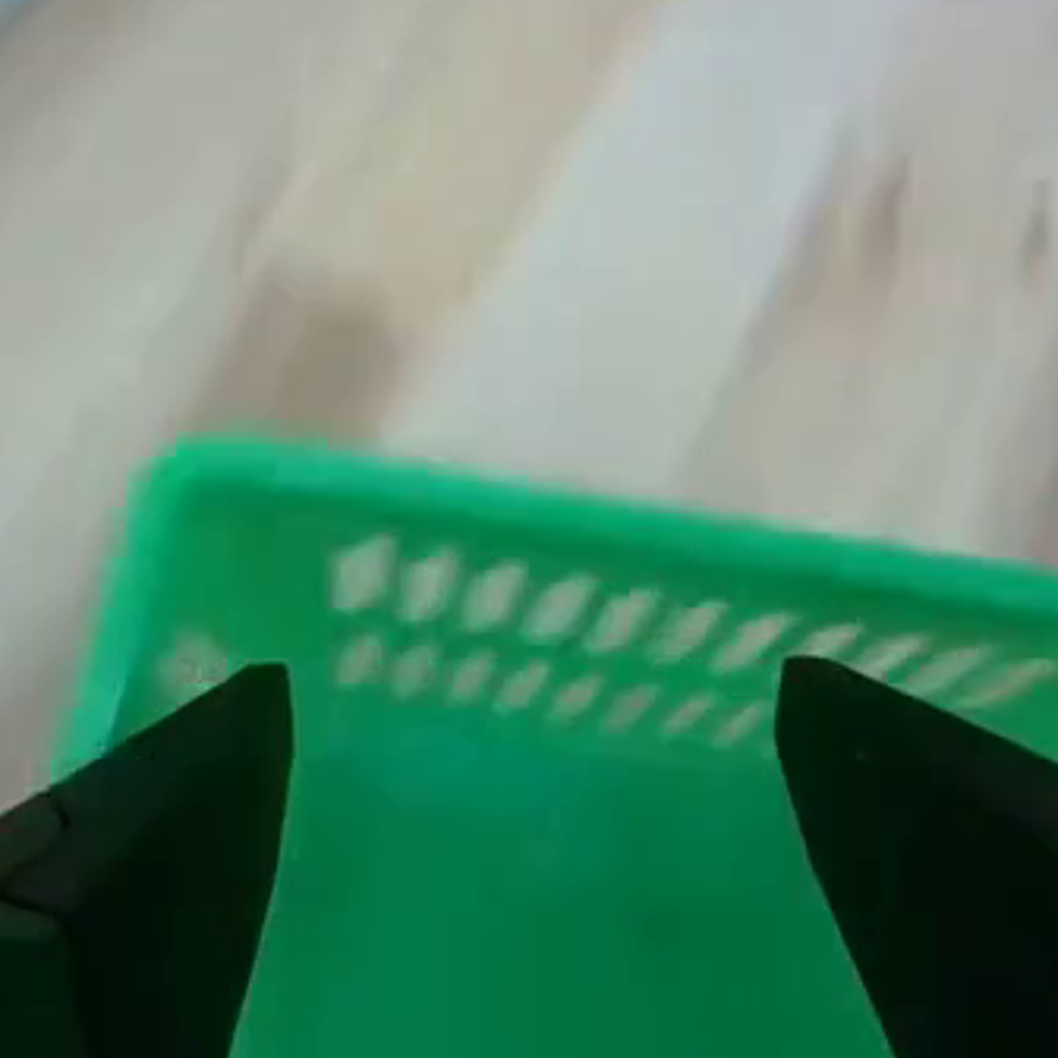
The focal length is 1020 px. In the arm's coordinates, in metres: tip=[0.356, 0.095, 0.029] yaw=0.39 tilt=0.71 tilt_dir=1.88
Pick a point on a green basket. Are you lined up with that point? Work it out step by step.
Green basket: pixel (549, 924)
Going straight down, the gripper lands at: (496, 753)
Offset right in the image ~ 0.007 m
Offset up in the image ~ -0.023 m
Image right, in the arm's axes = (cos(yaw), sin(yaw)) = (cos(0.39), sin(0.39)) = (0.925, 0.380)
Image up, in the arm's axes = (-sin(yaw), cos(yaw)) = (-0.380, 0.925)
Move = offset right * image right + offset up * image up = 0.007 * (0.925, 0.380) + (-0.023) * (-0.380, 0.925) = (0.015, -0.019) m
New position = tip + move = (0.356, 0.095) + (0.015, -0.019) = (0.371, 0.076) m
Length of the move = sqrt(0.015**2 + (-0.019)**2) = 0.024 m
Lined up (within 0.02 m)? 0.024 >= 0.02, so no
